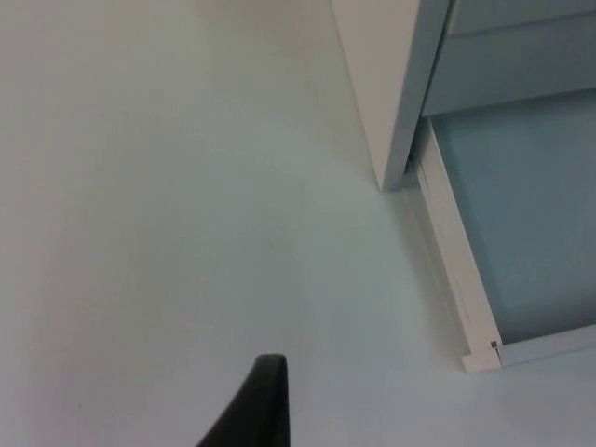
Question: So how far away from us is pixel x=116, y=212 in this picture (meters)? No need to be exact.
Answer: 0.45 metres.

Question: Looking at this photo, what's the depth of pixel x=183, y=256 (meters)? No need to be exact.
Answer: 0.44 metres.

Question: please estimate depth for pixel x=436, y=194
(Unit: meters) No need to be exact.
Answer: 0.41 metres.

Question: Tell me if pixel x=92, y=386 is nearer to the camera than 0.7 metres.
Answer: Yes.

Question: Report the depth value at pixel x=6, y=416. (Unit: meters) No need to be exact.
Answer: 0.39 metres.

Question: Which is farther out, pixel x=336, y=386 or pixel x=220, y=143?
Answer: Pixel x=220, y=143.

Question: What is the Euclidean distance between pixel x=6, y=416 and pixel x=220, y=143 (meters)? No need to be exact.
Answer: 0.25 metres.

